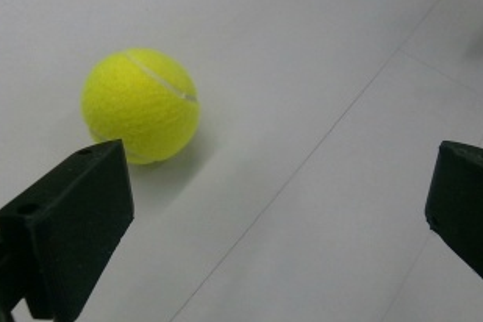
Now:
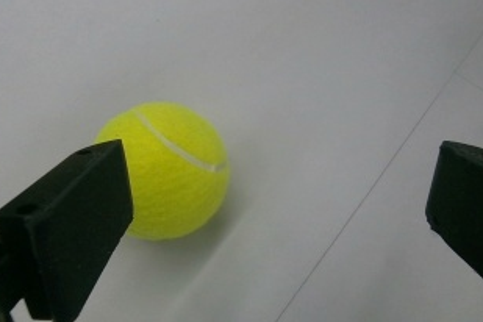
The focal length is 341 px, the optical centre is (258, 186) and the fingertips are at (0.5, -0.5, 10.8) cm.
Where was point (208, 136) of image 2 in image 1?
[180, 72]
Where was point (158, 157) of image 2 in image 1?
[138, 78]
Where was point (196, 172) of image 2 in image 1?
[168, 94]
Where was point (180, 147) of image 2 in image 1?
[156, 73]
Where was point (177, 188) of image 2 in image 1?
[152, 104]
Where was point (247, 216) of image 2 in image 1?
[218, 155]
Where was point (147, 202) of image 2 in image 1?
[127, 115]
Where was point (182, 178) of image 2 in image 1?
[156, 97]
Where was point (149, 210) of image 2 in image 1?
[129, 122]
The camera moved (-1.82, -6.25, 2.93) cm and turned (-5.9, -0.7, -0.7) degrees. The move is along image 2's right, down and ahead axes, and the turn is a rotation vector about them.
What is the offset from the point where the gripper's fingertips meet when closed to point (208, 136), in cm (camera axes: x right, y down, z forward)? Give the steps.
Match in image 1: (180, 72)
Lens distortion: small
Without the rotation = (180, 72) rotated by (5.9, 0.7, 0.7) degrees = (183, 31)
Shift in y = 31 − 136 = -105 px
Pixels from centre = 31 − 186 = -155 px
Depth = (focal length × move down − pixels from centre × move ahead) / shift = (341 × (-6.25) − (-155) × 2.93) / (-105) = (-2131.25 − (-454.15)) / (-105) = -1677.1 / (-105) = 16.0 cm
Right of the camera = (x − centre x) × depth / focal length = (208 − 258) × 16.0 / 341 = -2.3 cm
Down from the camera = (y − centre y) × depth / focal length = (136 − 186) × 16.0 / 341 = -2.3 cm
From the fingertips = (right, down, depth) − fingertips = (-2.3, -2.3, 16.0) − (0.5, -0.5, 10.8) = (-2.8, -1.8, 5.2) cm
Would closing now pinch that exact spot? no
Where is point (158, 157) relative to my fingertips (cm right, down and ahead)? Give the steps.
Match in image 1: (138, 78)
Lens distortion: small
Without the rotation = (138, 78) rotated by (5.9, 0.7, 0.7) degrees = (140, 37)
Shift in y = 37 − 157 = -120 px
Pixels from centre = 37 − 186 = -149 px
Depth = (focal length × move down − pixels from centre × move ahead) / shift = (341 × (-6.25) − (-149) × 2.93) / (-120) = (-2131.25 − (-436.57)) / (-120) = -1694.68 / (-120) = 14.1 cm
Right of the camera = (x − centre x) × depth / focal length = (158 − 258) × 14.1 / 341 = -4.1 cm
Down from the camera = (y − centre y) × depth / focal length = (157 − 186) × 14.1 / 341 = -1.2 cm
From the fingertips = (right, down, depth) − fingertips = (-4.1, -1.2, 14.1) − (0.5, -0.5, 10.8) = (-4.6, -0.7, 3.3) cm
Would closing now pinch that exact spot? no
